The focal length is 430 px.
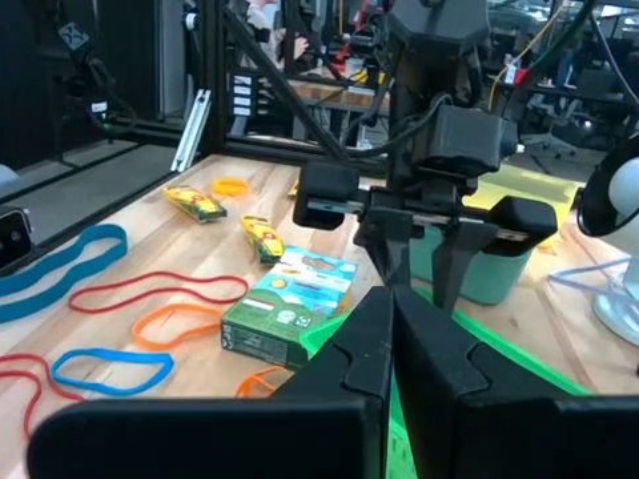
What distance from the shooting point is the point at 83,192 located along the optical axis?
291.2 centimetres

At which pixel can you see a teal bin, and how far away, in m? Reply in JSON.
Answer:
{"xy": [487, 272], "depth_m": 0.396}

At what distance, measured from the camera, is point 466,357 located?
6.7cm

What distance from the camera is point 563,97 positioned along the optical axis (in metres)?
3.32

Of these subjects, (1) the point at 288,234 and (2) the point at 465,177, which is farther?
(1) the point at 288,234

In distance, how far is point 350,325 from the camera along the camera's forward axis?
3.18 inches

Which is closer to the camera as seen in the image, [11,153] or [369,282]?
[369,282]

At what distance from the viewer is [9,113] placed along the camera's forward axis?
2.88 meters

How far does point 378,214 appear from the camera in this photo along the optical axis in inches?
11.09

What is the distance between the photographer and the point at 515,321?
0.39m

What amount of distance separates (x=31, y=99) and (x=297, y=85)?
217.9 centimetres

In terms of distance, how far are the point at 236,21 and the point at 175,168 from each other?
0.818 feet

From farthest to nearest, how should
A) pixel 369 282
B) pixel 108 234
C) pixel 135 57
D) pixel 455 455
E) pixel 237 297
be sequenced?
1. pixel 135 57
2. pixel 108 234
3. pixel 369 282
4. pixel 237 297
5. pixel 455 455

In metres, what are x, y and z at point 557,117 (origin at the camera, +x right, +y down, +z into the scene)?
(1.965, -1.008, 3.399)

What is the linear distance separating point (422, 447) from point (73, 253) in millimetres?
448

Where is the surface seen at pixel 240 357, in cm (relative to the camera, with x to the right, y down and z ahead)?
(-5.8, 8.8, 33.0)

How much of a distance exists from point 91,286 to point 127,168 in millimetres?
3310

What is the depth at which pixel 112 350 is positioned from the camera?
32.6cm
